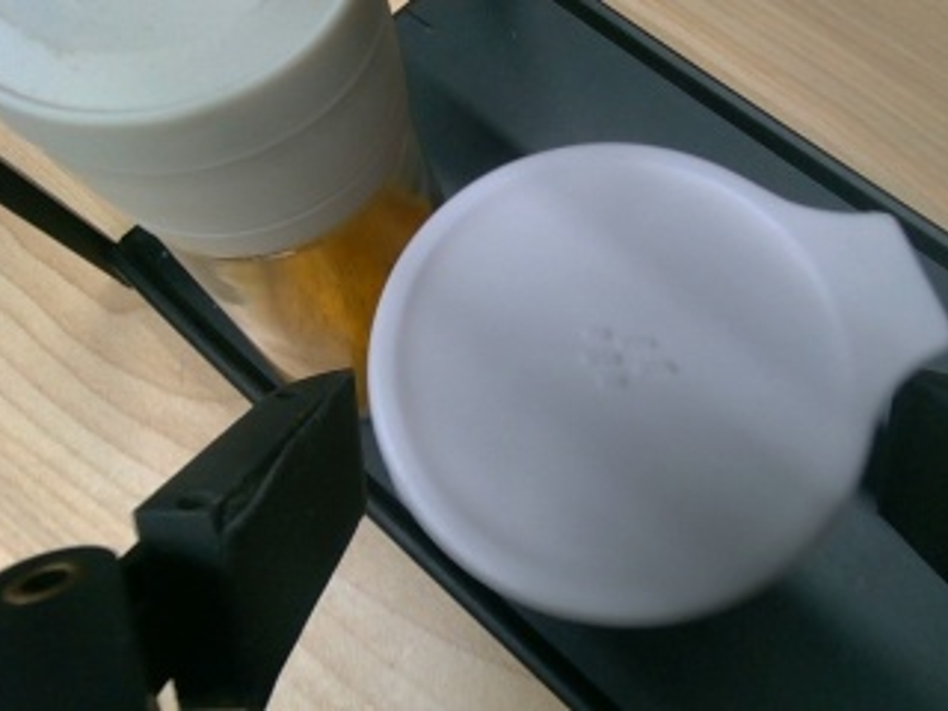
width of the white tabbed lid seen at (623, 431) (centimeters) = 5.6
